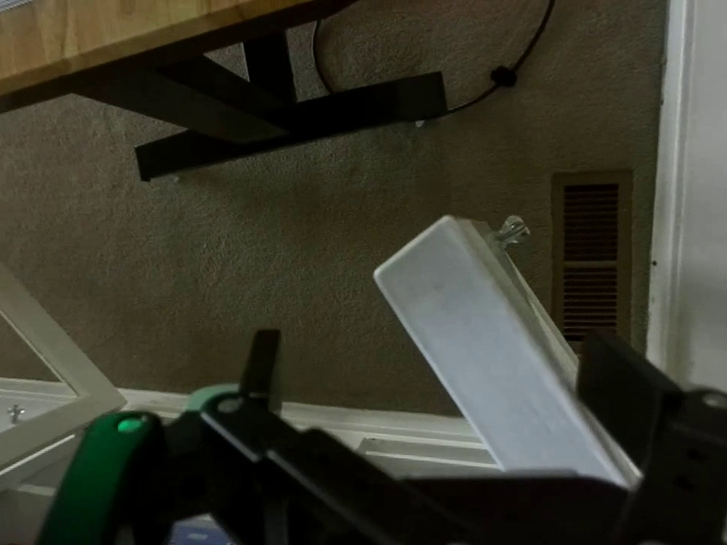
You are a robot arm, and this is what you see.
Q1. Estimate the camera's range to the spot at (347, 249). Answer in mm. Format: JSON
A1. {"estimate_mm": 1163}

Q2. Give me the depth of the spot at (600, 400). Answer in mm. Format: JSON
A2. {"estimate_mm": 152}

Q3. Next: the spot at (397, 103) or the spot at (210, 370), which is closer to the camera? Format: JSON
A3. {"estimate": "spot at (397, 103)"}

Q4. Roughly how far is the spot at (347, 249) from the spot at (448, 443) in the actual scene in mm? Format: JSON
A4. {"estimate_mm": 431}

Q5. For this image, determine the depth of the spot at (448, 443). Answer in mm. Format: JSON
A5. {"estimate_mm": 1033}

